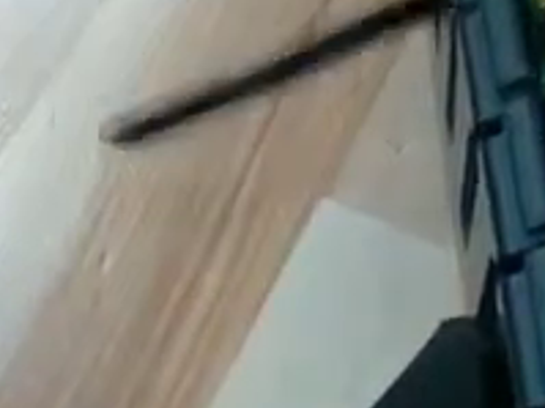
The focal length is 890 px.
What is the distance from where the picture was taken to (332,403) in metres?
0.120

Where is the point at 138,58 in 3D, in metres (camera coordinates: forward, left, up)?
(0.146, 0.021, 0.023)

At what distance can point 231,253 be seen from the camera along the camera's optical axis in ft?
0.429

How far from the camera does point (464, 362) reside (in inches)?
3.52

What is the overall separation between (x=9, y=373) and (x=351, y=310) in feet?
0.157

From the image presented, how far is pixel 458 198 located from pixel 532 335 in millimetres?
45

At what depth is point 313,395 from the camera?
0.121 metres

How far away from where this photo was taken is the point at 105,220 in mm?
136

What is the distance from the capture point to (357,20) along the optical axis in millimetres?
143

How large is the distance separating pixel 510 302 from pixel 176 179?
6.5 centimetres

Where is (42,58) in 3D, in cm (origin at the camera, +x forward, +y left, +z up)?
(14.8, 3.6, 2.3)

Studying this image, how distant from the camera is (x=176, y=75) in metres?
0.144

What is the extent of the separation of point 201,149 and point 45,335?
0.114 feet

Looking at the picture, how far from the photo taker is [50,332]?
0.130 metres

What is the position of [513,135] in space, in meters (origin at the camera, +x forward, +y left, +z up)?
(0.091, -0.025, 0.007)

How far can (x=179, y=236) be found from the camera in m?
0.133
